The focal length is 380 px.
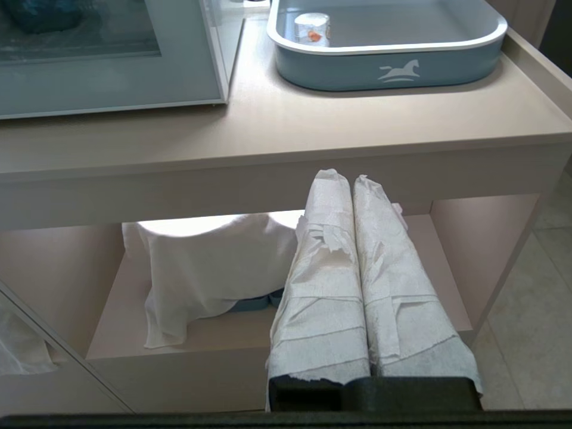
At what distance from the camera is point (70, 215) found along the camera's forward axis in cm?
51.8

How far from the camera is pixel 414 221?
39.46 inches

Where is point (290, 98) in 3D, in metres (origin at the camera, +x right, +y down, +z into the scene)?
(0.006, -0.157, 0.527)

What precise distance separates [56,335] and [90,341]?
0.100 m

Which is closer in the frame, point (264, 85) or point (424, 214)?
point (264, 85)

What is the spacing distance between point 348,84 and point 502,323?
3.417 feet

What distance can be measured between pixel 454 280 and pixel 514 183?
1.386ft

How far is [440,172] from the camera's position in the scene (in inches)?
18.49

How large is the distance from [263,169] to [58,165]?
233mm

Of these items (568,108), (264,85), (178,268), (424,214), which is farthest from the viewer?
(424,214)

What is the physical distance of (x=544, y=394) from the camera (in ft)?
3.391

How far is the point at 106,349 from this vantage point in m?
0.836

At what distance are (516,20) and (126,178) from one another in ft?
3.490

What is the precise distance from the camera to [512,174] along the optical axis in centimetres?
47.6

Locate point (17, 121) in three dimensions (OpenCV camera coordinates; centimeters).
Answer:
(-35.3, -12.2, 54.0)

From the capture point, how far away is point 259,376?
89.9 cm

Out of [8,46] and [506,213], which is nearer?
[8,46]

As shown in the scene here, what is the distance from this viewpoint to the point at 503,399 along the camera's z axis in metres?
1.035

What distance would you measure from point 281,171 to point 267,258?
1.001ft

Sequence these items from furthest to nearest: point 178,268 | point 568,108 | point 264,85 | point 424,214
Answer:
point 424,214 > point 178,268 > point 264,85 > point 568,108

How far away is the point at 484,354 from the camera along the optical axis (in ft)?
3.682

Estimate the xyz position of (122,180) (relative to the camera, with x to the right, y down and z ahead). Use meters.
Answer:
(-0.192, -0.040, 0.473)

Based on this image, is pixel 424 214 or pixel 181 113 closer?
pixel 181 113
